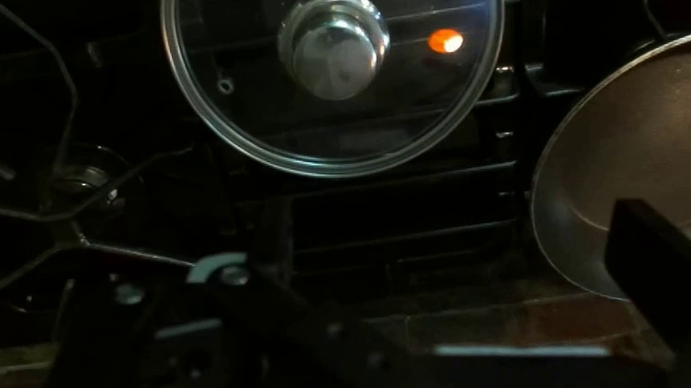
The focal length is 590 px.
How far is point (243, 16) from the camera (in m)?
0.369
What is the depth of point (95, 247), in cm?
42.5
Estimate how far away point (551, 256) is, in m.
0.384
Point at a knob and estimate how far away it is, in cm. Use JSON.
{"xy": [334, 34], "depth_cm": 30.8}
